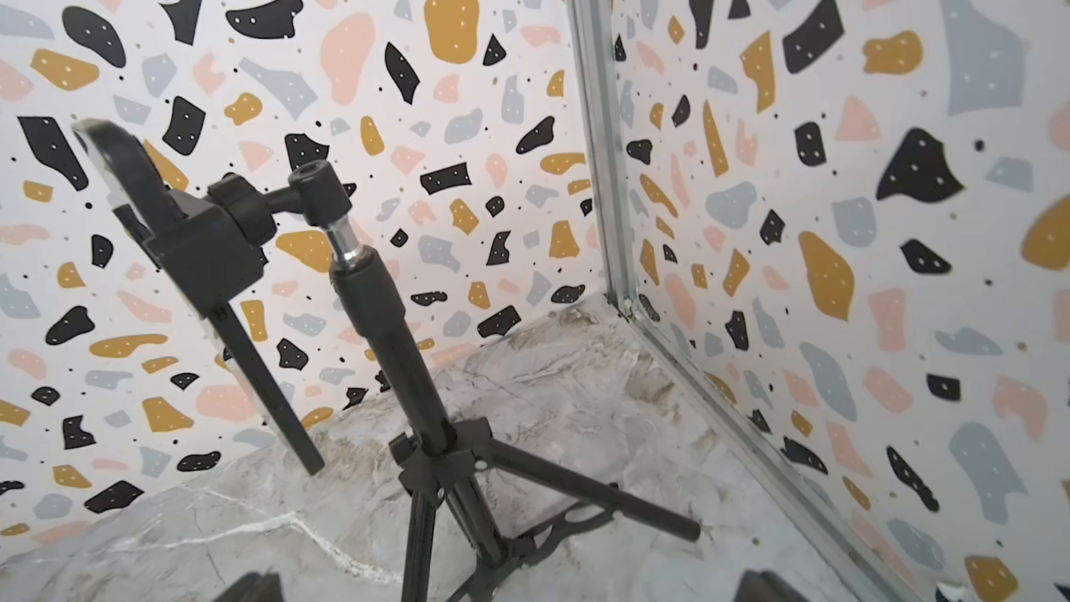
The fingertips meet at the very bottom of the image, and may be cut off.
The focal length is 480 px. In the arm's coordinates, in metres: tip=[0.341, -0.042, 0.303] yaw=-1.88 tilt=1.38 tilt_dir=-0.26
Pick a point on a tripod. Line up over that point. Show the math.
Tripod: at (423, 474)
Spot straight below the gripper: below the image
Offset right in the image ~ -0.091 m
Offset up in the image ~ 0.133 m
Image right, in the arm's axes = (cos(yaw), sin(yaw)) = (cos(-1.88), sin(-1.88)) = (-0.304, -0.953)
Image up, in the arm's axes = (-sin(yaw), cos(yaw)) = (0.953, -0.304)
Move = offset right * image right + offset up * image up = -0.091 * (-0.304, -0.953) + 0.133 * (0.953, -0.304) = (0.154, 0.046) m
New position = tip + move = (0.341, -0.042) + (0.154, 0.046) = (0.495, 0.004) m
Length of the move = sqrt(0.154**2 + 0.046**2) = 0.161 m
Lined up already (within 0.02 m)? 0.161 >= 0.02, so no
